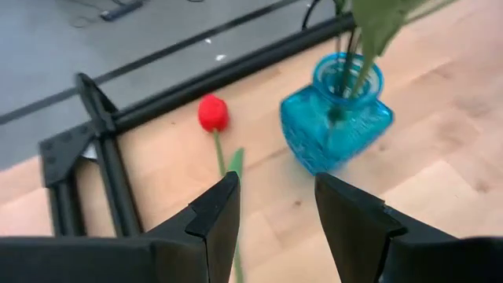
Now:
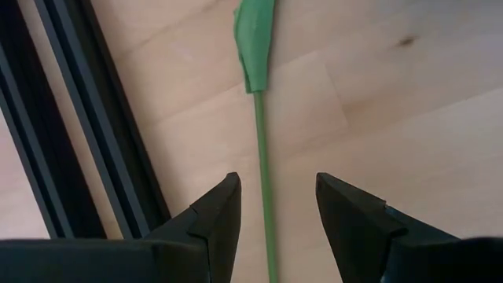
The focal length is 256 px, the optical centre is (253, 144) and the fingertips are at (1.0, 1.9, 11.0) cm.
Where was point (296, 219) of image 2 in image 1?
out of view
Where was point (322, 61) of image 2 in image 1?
[264, 215]
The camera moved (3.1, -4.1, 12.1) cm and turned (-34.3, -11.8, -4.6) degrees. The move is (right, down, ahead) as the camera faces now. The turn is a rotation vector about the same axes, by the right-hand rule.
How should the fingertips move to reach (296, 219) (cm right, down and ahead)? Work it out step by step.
Same point in image 1: out of view, so can't triangulate
Depth ≈ 12.5 cm
Right of the camera = (x - centre x) × depth / focal length = (296 - 253) × 12.5 / 256 = 2.1 cm
Down from the camera = (y - centre y) × depth / focal length = (219 - 144) × 12.5 / 256 = 3.7 cm
Offset = (right, down, depth) - fingertips = (2.1, 3.7, 12.5) - (1.0, 1.9, 11.0) = (1.1, 1.8, 1.5) cm
Between the fingers? no
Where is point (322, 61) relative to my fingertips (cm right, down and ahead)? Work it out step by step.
Same point in image 1: (264, 215)
Lens distortion: small
With the camera's turn undone = (264, 215) rotated by (34.3, 11.8, 4.6) degrees = (321, 59)
Shift in y = 59 - 61 = -2 px, too small to triangulate
Depth ≈ 11.2 cm
Right of the camera = (x - centre x) × depth / focal length = (322 - 253) × 11.2 / 256 = 3.0 cm
Down from the camera = (y - centre y) × depth / focal length = (61 - 144) × 11.2 / 256 = -3.6 cm
Offset = (right, down, depth) - fingertips = (3.0, -3.6, 11.2) - (1.0, 1.9, 11.0) = (2.0, -5.5, 0.2) cm
Between the fingers? no
